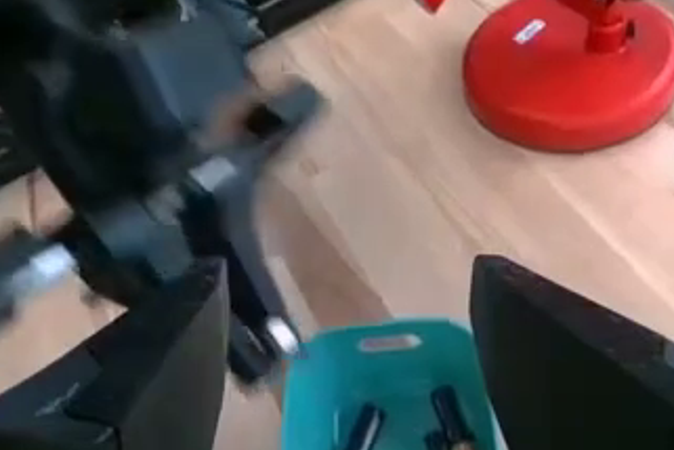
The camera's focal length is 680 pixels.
The Euclidean distance from the gripper fingertips to the red desk lamp located at (x=572, y=59) is 41.7 cm.
The fingertips will meet the teal tray located at (x=381, y=364) after a gripper-frame move of 3.7 cm to the right, 17.6 cm down and 21.8 cm forward.
